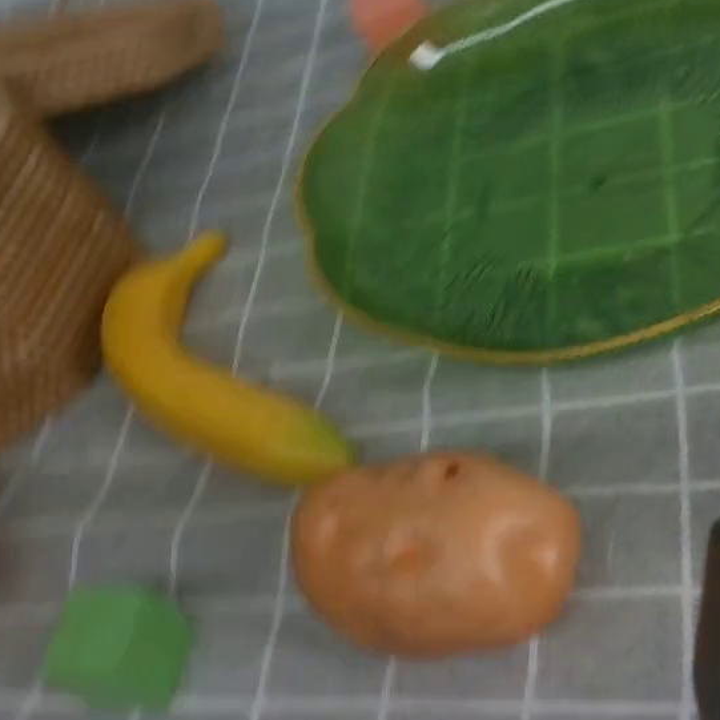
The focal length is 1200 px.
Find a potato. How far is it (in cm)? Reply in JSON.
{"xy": [437, 537], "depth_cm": 36.4}
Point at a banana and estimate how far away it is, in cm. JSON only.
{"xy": [234, 421], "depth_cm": 46.7}
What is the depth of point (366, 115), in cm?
56.6
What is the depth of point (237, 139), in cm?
65.8
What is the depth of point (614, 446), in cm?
42.2
